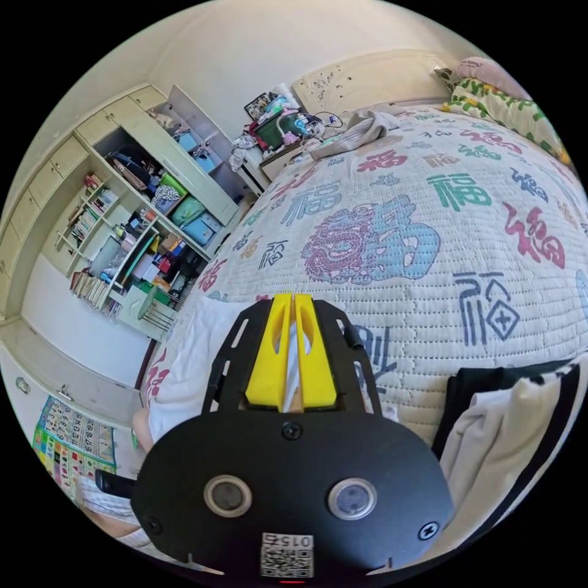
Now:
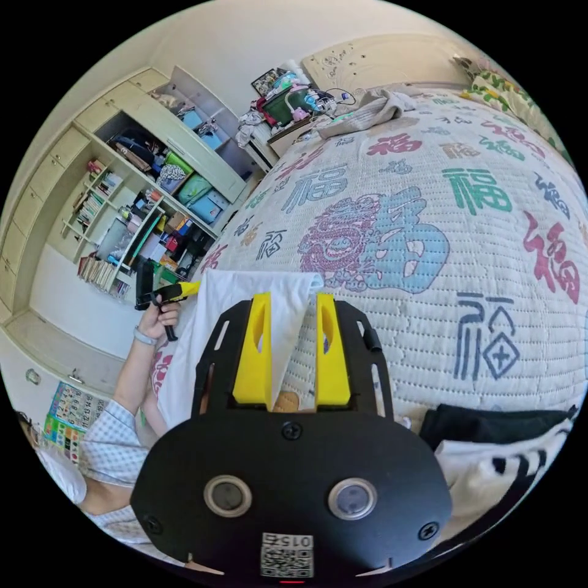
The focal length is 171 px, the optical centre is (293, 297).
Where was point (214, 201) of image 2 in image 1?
[207, 224]
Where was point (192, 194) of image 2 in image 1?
[185, 216]
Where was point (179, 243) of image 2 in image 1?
[172, 264]
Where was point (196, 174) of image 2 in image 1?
[190, 196]
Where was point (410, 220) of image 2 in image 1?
[402, 222]
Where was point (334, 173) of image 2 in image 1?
[328, 189]
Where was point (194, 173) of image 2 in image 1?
[188, 194]
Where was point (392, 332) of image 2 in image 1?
[401, 315]
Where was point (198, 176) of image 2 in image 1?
[192, 198]
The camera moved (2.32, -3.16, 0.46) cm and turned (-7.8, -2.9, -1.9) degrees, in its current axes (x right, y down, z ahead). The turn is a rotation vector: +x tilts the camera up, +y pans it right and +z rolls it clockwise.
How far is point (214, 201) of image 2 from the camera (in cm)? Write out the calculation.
Match in image 1: (207, 224)
Lens distortion: too large to triangulate
Estimated depth ≈ 199.5 cm
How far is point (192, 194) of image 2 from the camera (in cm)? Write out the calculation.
Match in image 1: (185, 216)
Lens distortion: too large to triangulate
Estimated depth ≈ 170.2 cm
